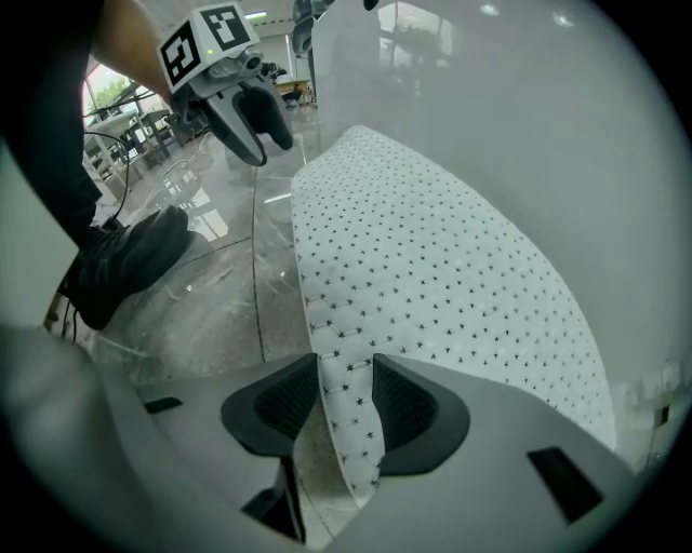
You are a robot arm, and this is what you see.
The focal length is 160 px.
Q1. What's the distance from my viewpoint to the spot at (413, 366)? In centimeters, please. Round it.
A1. approximately 6 cm

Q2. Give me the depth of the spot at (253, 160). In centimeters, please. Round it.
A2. approximately 15 cm

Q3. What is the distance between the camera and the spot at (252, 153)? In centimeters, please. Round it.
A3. approximately 15 cm

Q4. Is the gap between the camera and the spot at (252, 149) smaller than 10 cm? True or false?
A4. false

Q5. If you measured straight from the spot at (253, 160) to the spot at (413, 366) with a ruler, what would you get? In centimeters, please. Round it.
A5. approximately 24 cm

